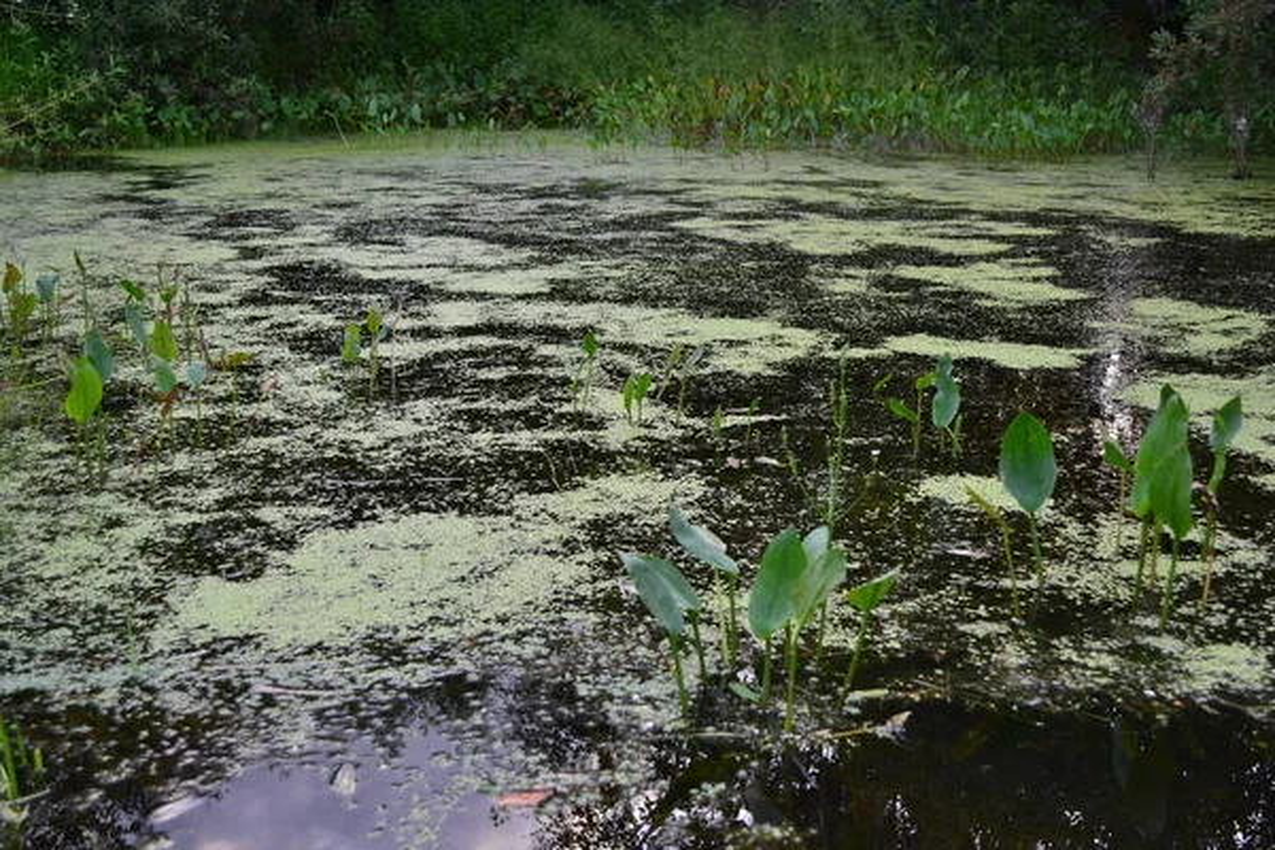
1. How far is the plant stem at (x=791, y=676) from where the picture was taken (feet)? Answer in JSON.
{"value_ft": 8.5}
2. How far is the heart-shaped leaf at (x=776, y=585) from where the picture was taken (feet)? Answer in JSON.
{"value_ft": 8.6}
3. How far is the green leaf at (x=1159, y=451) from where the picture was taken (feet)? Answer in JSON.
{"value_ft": 9.7}
